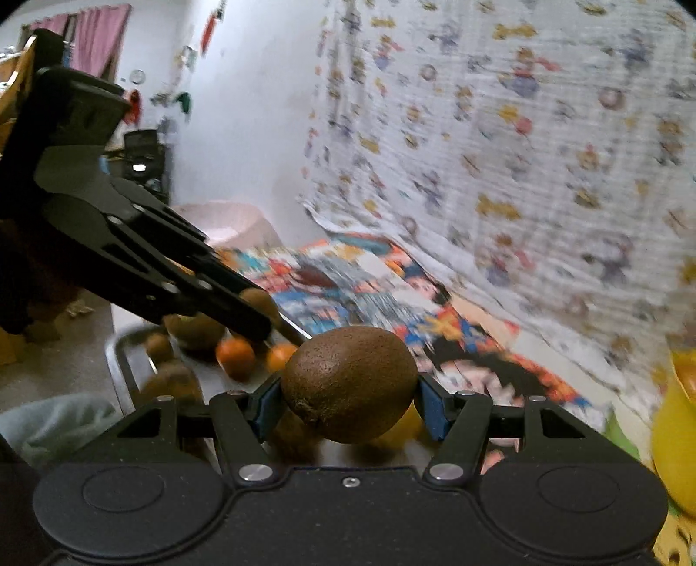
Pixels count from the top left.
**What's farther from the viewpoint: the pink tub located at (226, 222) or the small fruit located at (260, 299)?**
The pink tub is further.

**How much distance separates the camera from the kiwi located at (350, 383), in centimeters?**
That's 11.5 cm.

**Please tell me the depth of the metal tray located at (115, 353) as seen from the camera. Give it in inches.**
It's 9.6 in away.

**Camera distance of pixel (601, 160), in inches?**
It's about 11.3 in away.

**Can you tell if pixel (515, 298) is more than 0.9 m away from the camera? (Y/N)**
N

